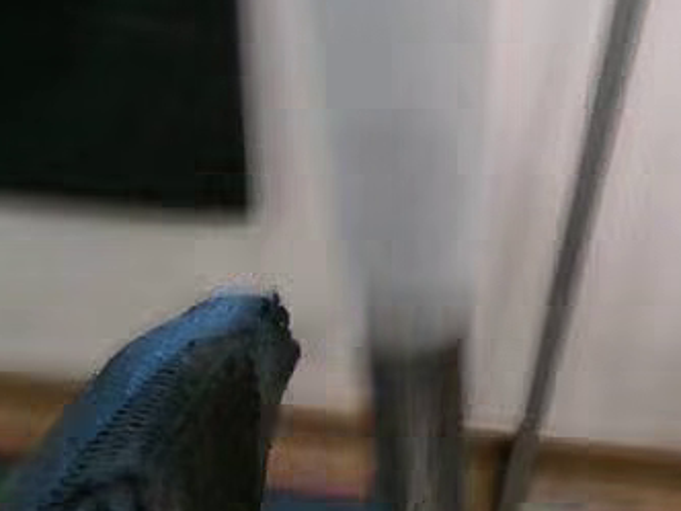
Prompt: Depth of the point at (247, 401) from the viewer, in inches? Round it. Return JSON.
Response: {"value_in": 4}

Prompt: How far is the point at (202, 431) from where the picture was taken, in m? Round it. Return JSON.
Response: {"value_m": 0.08}

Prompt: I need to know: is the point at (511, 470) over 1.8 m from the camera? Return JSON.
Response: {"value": false}

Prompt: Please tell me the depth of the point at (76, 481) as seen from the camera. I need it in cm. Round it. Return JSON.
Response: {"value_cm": 7}

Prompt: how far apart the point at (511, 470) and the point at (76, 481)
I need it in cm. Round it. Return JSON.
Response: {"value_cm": 69}

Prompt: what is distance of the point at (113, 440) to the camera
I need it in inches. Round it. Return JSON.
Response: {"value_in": 3}

